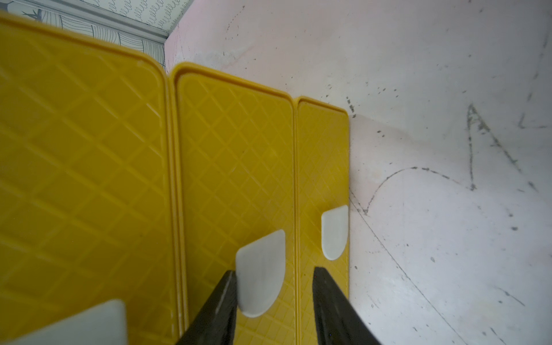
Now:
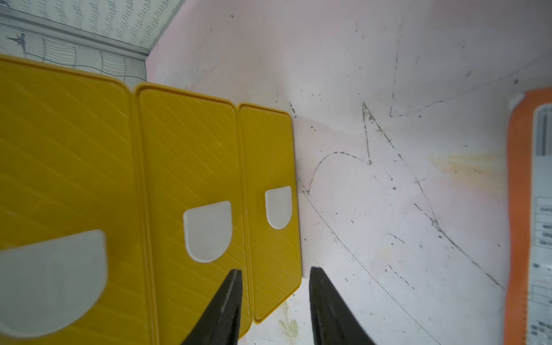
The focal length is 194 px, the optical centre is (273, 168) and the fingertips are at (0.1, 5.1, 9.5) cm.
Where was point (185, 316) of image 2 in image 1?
out of view
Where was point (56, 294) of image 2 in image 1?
out of view
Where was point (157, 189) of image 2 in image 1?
[199, 219]
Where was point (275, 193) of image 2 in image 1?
[332, 216]
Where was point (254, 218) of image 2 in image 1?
[305, 247]
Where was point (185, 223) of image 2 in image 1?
[237, 267]
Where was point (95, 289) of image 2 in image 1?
out of view
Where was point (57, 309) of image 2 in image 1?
out of view
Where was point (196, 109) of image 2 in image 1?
[250, 104]
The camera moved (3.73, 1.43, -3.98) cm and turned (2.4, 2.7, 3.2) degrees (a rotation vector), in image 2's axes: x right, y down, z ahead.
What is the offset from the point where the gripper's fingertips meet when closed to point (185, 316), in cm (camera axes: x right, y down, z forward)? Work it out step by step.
Same point in image 1: out of view, so can't triangulate
Depth by eye ≈ 12.9 cm
Right of the camera ≈ -5.9 cm
Down from the camera ≈ 9.2 cm
Offset = (right, down, depth) - fingertips = (-5.9, 9.2, 12.9) - (0.1, 5.1, 9.5) = (-6.0, 4.1, 3.4) cm
Between the fingers? no
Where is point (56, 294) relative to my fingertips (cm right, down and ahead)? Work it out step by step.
Same point in image 1: out of view, so can't triangulate
Depth by eye ≈ 8.4 cm
Right of the camera ≈ -9.4 cm
Down from the camera ≈ 5.1 cm
Offset = (right, down, depth) - fingertips = (-9.4, 5.1, 8.4) - (0.1, 5.1, 9.5) = (-9.5, 0.0, -1.1) cm
Between the fingers? no
